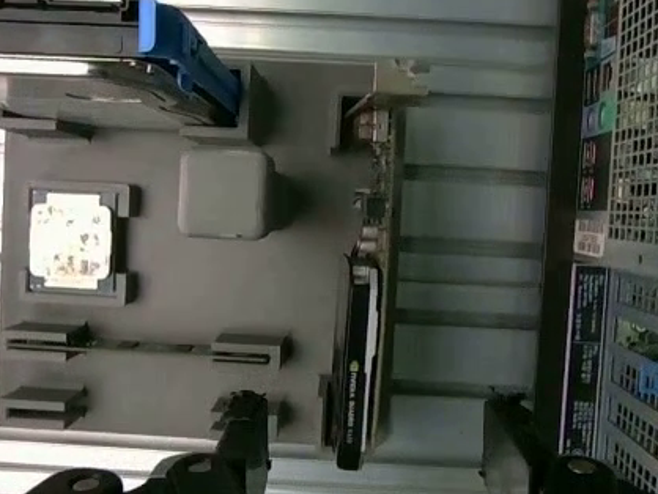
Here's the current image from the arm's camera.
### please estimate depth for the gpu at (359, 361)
Somewhere near 26.4 cm.

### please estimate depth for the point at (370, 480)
Somewhere near 35.1 cm.

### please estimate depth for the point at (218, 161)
Somewhere near 19.6 cm.

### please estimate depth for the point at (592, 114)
Somewhere near 30.2 cm.

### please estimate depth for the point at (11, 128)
Somewhere near 30.1 cm.

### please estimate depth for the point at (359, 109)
Somewhere near 25.2 cm.

